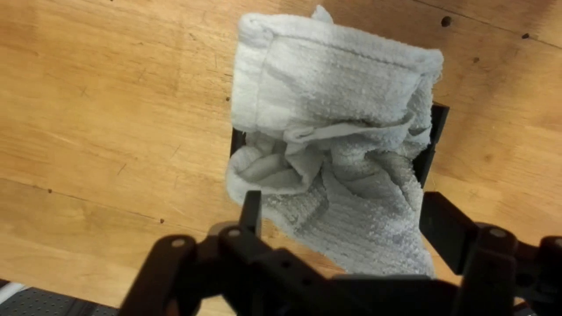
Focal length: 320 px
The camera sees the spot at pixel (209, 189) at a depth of 37.2 cm.
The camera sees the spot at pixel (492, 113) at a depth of 32.9 cm.
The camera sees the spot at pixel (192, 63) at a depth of 32.6 cm.
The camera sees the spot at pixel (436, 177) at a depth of 35.5 cm.
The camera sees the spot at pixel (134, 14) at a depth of 31.3 cm.
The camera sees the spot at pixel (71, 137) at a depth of 35.8 cm.
